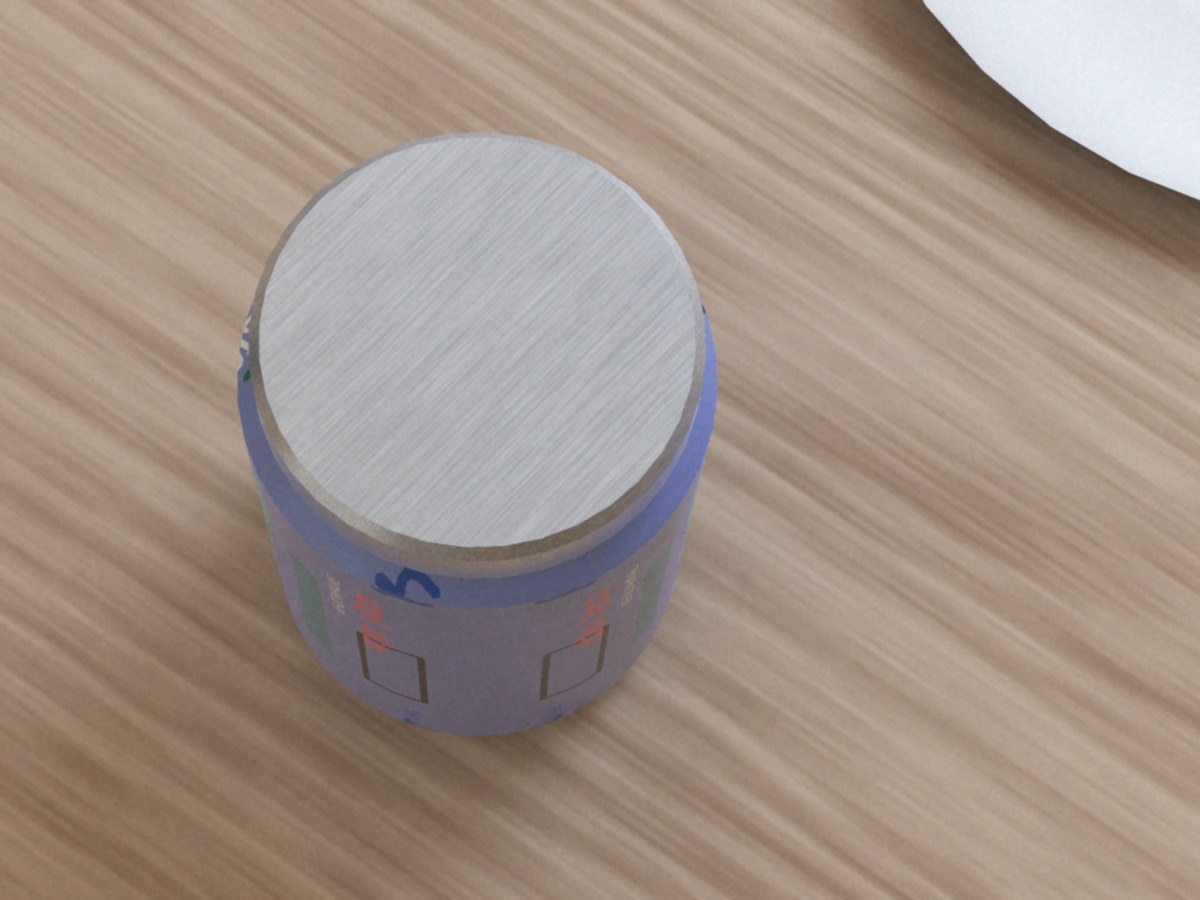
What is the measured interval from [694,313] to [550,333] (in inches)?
1.01

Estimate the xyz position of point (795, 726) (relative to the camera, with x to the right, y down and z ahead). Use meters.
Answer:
(0.042, 0.060, 0.594)

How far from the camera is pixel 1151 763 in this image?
594 millimetres

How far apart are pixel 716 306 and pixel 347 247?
158mm

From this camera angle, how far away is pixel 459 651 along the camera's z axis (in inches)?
20.23

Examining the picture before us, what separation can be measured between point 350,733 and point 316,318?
13.9cm

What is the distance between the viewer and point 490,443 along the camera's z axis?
47.2 centimetres

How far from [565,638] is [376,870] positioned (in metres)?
0.091

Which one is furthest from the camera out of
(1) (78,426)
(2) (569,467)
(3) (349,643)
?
(1) (78,426)

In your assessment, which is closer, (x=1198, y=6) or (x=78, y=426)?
(x=78, y=426)

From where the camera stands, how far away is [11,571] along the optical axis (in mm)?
597

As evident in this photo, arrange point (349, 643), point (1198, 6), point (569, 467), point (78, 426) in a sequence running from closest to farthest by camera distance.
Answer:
1. point (569, 467)
2. point (349, 643)
3. point (78, 426)
4. point (1198, 6)

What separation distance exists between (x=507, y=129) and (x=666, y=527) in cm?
16.8

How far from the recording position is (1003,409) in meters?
0.618

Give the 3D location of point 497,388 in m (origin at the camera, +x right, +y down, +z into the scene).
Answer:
(-0.018, -0.011, 0.475)

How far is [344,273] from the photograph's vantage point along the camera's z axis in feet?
1.577

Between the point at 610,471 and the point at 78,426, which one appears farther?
the point at 78,426

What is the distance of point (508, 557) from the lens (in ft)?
1.534

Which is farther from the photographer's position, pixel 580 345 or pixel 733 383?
pixel 733 383

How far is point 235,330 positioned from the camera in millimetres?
617

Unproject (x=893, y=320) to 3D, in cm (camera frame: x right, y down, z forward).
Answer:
(6.7, -2.9, 62.4)

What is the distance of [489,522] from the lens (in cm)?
46.8

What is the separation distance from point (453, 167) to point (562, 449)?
0.184 ft
